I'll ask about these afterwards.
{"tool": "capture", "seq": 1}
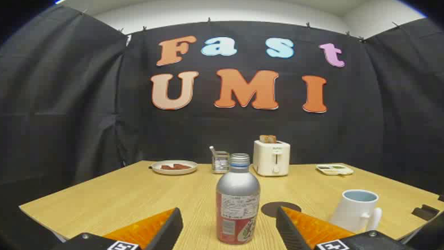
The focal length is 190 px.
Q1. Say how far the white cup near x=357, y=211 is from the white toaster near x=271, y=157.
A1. It comes to 43.5 cm.

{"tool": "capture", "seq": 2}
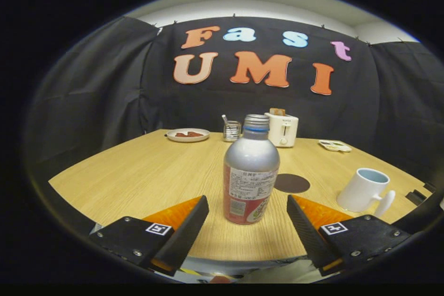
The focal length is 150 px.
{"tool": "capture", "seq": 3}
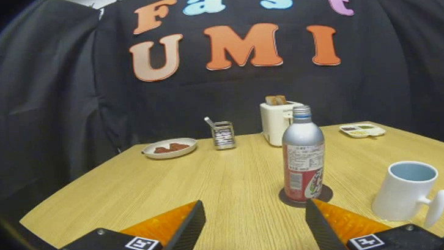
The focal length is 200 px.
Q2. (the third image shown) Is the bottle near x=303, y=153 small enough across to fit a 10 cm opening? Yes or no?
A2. yes

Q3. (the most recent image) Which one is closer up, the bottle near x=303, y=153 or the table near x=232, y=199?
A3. It's the bottle.

